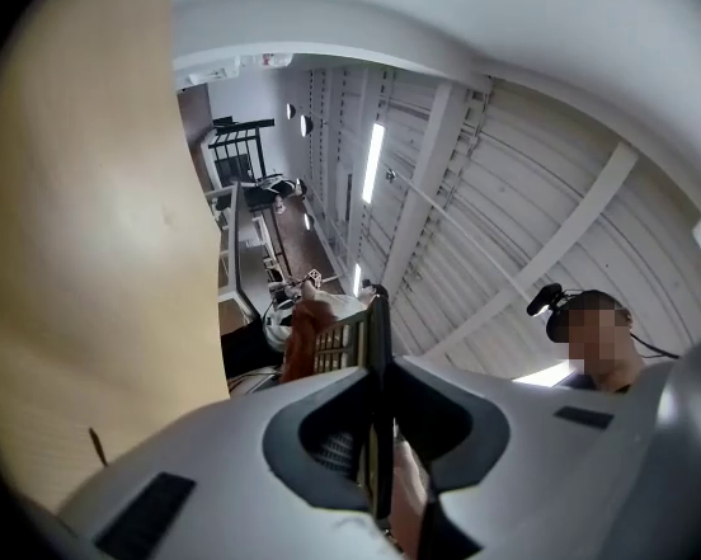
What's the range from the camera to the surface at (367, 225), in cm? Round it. ~419 cm
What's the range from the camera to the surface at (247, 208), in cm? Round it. ~162 cm
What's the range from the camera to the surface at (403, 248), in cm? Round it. ~291 cm
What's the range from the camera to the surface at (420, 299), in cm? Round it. ~329 cm
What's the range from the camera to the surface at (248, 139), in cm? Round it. ~253 cm
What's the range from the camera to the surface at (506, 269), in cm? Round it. ~159 cm
